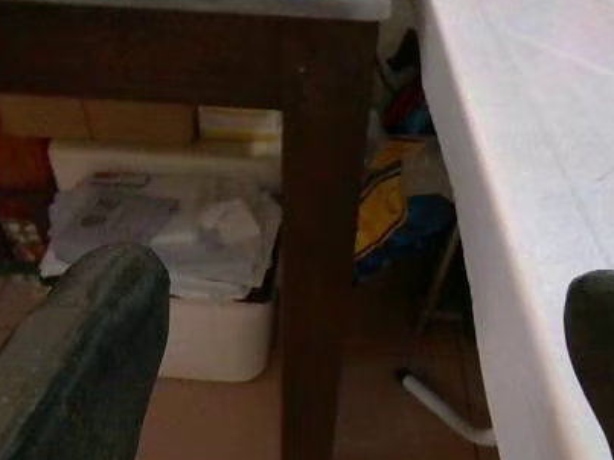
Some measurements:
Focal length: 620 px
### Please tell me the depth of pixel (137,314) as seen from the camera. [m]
The distance between the lens and pixel (137,314) is 0.085 metres.

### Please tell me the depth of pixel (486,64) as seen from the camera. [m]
The distance between the lens and pixel (486,64) is 0.291 metres.

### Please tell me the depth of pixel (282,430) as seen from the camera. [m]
The distance between the lens and pixel (282,430) is 0.708 metres.

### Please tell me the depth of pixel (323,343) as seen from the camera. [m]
The distance between the lens and pixel (323,343) is 0.589 metres.

